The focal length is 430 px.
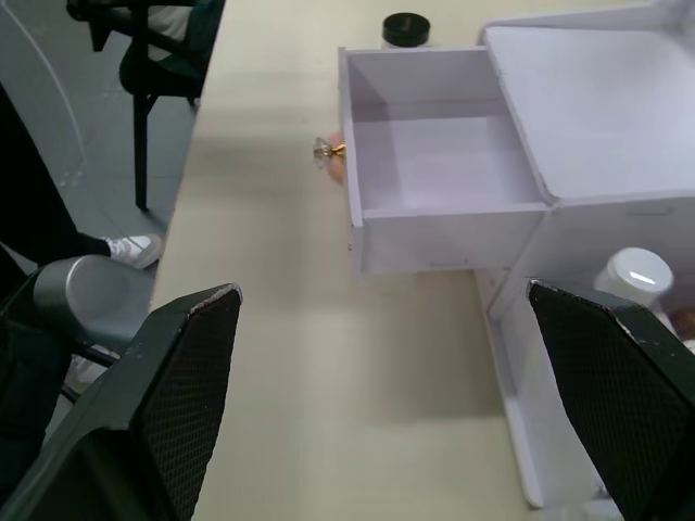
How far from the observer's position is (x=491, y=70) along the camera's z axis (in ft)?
0.93

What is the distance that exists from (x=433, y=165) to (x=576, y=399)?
0.20 meters

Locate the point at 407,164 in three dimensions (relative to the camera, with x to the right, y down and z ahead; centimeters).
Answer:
(3.6, -5.8, 26.9)

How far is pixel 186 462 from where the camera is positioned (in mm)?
68

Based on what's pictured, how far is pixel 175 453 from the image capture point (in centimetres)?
6.5

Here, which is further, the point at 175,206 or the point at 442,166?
the point at 175,206

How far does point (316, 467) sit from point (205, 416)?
0.607 ft

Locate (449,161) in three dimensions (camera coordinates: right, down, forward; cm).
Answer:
(6.2, -6.1, 27.2)

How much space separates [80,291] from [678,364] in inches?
18.95

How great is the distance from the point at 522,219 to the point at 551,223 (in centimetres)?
1.2

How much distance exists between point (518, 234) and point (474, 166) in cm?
7.5

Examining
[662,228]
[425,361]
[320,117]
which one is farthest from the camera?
[320,117]

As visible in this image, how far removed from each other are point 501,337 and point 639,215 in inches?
4.18

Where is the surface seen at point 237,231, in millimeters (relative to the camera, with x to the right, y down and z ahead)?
(-89, -20, 335)

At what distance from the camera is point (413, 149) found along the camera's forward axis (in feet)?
0.91

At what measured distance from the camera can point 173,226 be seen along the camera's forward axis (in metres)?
0.34

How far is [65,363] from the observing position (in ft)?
1.35

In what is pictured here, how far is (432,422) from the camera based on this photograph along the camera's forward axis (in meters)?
0.25

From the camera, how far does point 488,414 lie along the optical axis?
25.4 cm

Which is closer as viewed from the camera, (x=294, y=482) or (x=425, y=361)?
(x=294, y=482)

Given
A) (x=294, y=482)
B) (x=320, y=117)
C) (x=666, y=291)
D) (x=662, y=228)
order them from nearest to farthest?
1. (x=666, y=291)
2. (x=662, y=228)
3. (x=294, y=482)
4. (x=320, y=117)

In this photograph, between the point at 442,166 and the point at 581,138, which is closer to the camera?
the point at 581,138

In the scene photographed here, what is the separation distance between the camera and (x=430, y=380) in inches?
10.49
